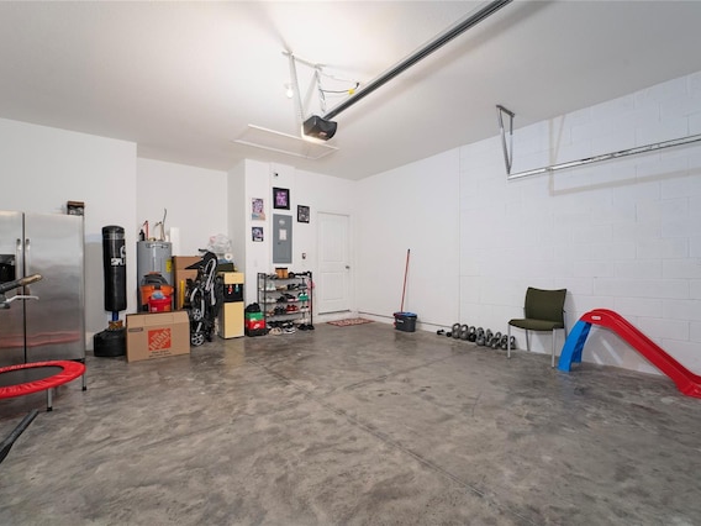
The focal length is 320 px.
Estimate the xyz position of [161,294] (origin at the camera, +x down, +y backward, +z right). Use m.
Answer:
(0.44, -4.54, -2.69)

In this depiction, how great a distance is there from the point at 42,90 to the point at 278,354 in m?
4.02

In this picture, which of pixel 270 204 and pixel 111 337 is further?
pixel 270 204

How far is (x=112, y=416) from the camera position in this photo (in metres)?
2.56

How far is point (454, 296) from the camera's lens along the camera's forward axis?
18.0ft

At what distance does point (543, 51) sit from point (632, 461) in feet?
10.7

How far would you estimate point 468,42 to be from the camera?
9.17 feet

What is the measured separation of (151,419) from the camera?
2524 millimetres

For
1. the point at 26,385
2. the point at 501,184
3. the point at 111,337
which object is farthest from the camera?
the point at 501,184

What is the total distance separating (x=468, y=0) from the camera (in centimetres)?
237

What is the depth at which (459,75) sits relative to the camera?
3.28 metres

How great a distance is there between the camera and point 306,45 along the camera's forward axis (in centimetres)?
282

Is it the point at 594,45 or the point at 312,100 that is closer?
the point at 594,45

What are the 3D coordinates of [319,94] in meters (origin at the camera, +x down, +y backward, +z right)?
(-1.86, -3.57, -0.35)

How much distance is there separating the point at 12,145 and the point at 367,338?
5.56 m

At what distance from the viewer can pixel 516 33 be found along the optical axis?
2705mm

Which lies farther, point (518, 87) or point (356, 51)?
point (518, 87)

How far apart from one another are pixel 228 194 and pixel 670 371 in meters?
6.93

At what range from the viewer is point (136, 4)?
7.77 feet

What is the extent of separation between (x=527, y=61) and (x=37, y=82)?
16.2ft

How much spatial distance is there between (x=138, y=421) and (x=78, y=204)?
3.51 m

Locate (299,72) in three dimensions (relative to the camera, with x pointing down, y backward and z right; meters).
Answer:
(-1.91, -3.23, -0.52)

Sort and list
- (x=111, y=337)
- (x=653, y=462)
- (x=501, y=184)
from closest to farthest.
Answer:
(x=653, y=462) < (x=111, y=337) < (x=501, y=184)
